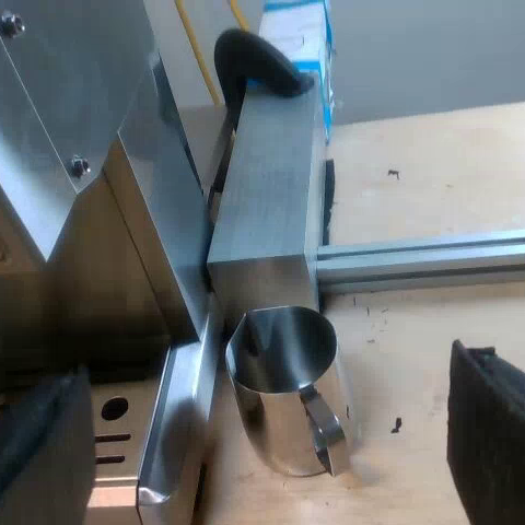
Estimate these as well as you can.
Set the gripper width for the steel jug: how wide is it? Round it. approx. 7 centimeters
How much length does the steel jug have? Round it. approx. 11 centimeters
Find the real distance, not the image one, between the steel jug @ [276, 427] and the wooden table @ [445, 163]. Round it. approx. 36 centimeters
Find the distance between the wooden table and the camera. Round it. approx. 65 centimeters
